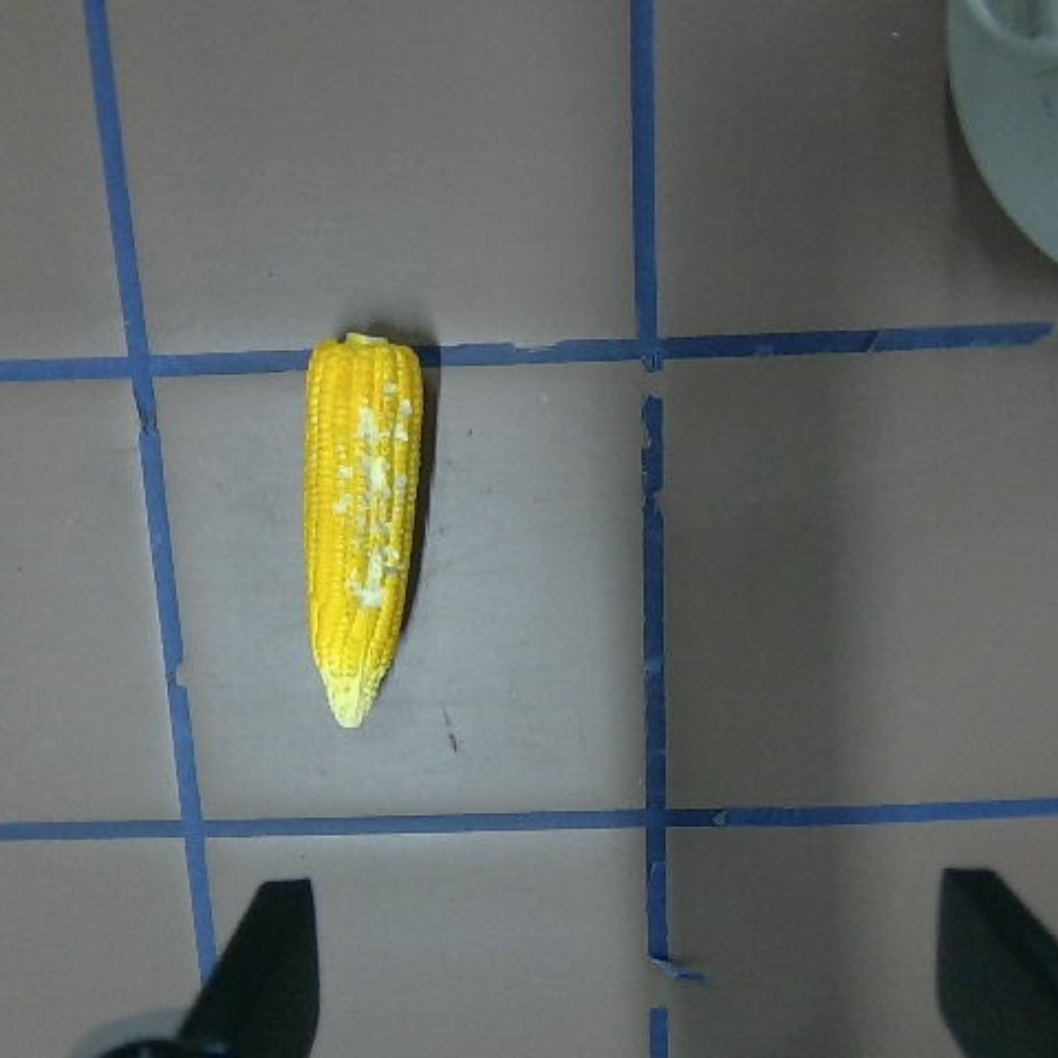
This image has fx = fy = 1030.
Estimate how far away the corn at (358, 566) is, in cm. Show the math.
Actual span ≈ 17.4 cm
Edge pixels: (353, 726), (366, 338)
Span in the image = √((366 − 353)² + (726 − 338)²) = 388 px
Distance from the camera = focal length × actual span ÷ span in the image = 1030 × 17.4 ÷ 388 = 46.2 cm
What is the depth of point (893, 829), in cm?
51.9
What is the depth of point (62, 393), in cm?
47.7
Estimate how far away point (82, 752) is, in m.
0.517
